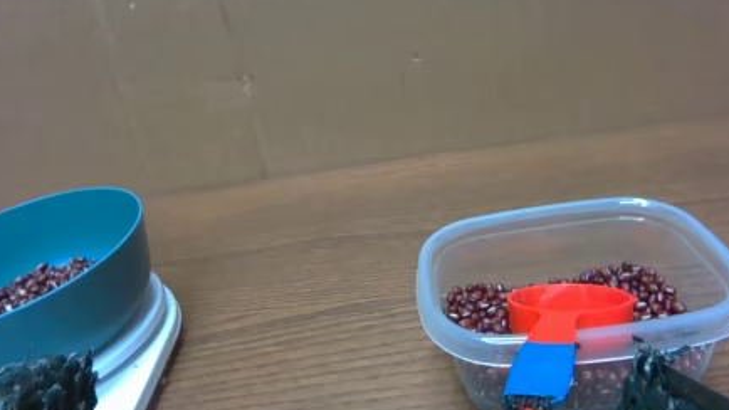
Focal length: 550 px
[request] Please estimate how far the blue bowl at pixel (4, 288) lies ahead of the gripper tips along its pointing axis.
A: 0.51 m B: 0.14 m C: 0.27 m
[reply] C
[request] hey which is nearer the gripper tips, the white scale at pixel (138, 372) or the red scoop?
A: the red scoop B: the white scale
[reply] A
[request] Lateral offset direction of the blue bowl relative to the TCP: left or right?
A: left B: right
[reply] A
